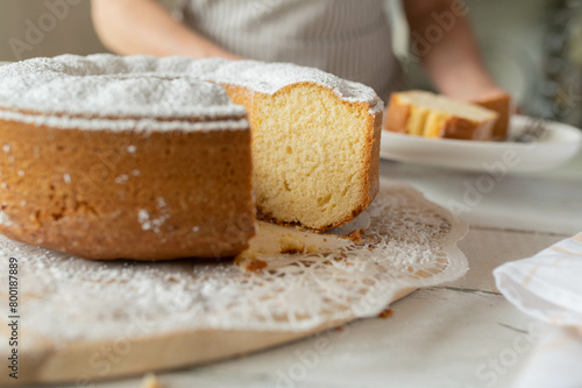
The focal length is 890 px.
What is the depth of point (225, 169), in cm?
52.4
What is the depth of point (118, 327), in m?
0.473
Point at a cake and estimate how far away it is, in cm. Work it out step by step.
Pixel: (438, 117)
Opposite edges: (388, 110), (494, 125)
Span in the image = sqrt((494 - 388)^2 + (125 - 110)^2) = 107 px
Real span ≈ 9.0 cm
Distance from the camera = focal length * real span / span in the image = 890 * 9.0 / 107 = 74.9 cm
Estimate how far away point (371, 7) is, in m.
0.845
